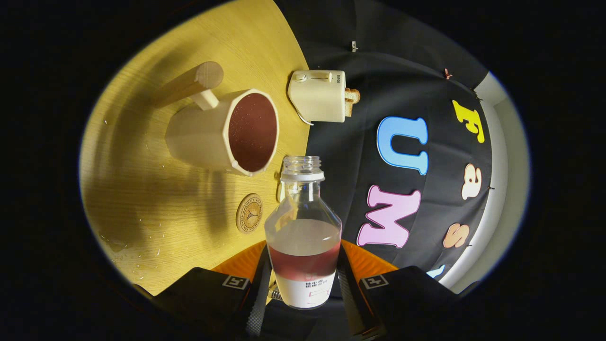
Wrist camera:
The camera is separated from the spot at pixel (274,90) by 33.0 cm.
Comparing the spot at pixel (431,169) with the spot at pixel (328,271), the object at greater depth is the spot at pixel (431,169).
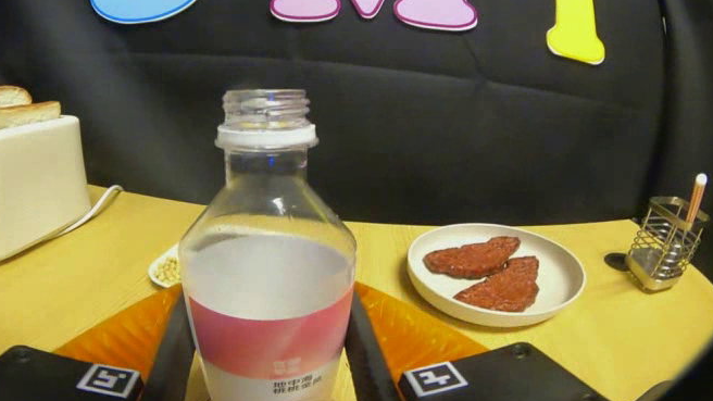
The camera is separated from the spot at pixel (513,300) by 30.1 cm.
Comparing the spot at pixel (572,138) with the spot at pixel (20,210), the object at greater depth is the spot at pixel (572,138).
